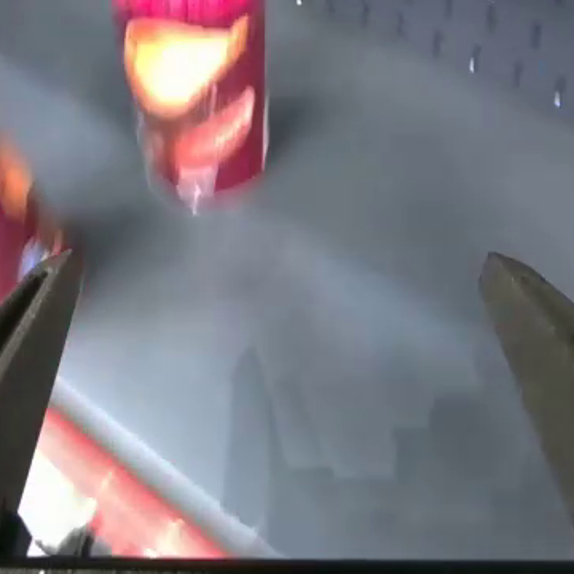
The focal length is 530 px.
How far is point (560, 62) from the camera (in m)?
0.274
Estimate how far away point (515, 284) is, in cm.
10.5
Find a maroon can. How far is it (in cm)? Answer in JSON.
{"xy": [192, 39], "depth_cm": 19.3}
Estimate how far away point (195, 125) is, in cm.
22.6
